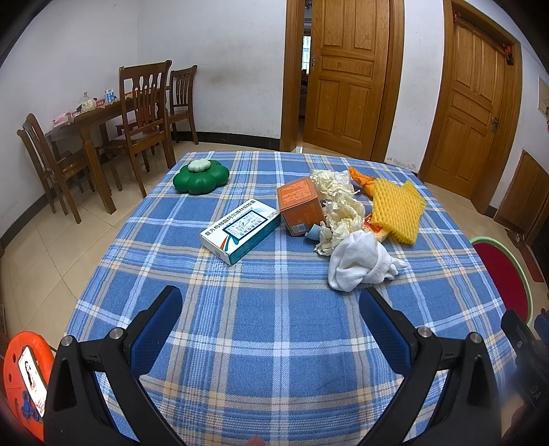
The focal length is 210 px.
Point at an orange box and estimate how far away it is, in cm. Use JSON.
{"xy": [300, 206], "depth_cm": 22.2}
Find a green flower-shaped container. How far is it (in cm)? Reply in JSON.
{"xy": [197, 183], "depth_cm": 30.5}
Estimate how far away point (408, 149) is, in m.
1.46
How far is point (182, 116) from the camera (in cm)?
180.6
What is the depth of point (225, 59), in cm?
151.2
